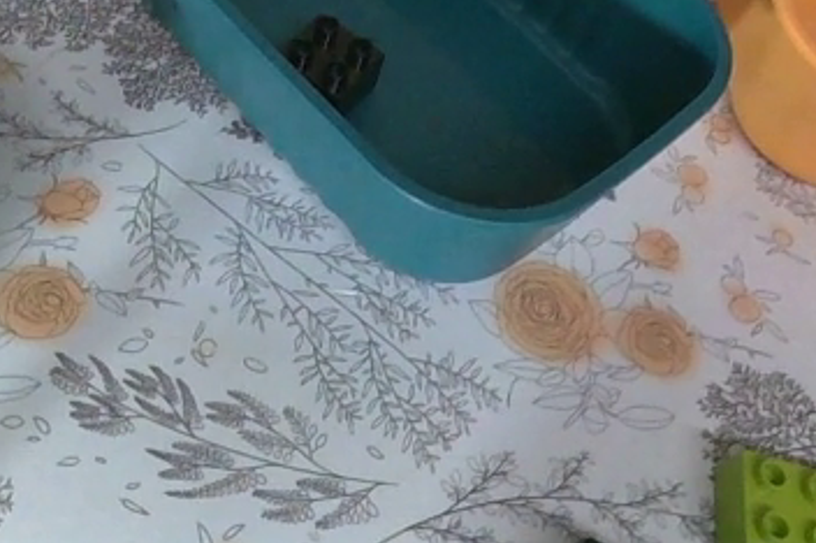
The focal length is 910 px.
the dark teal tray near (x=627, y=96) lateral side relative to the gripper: right
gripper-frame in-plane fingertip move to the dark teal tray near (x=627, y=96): right: 4 inches, down: 3 inches
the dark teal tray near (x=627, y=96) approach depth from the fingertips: 11 inches
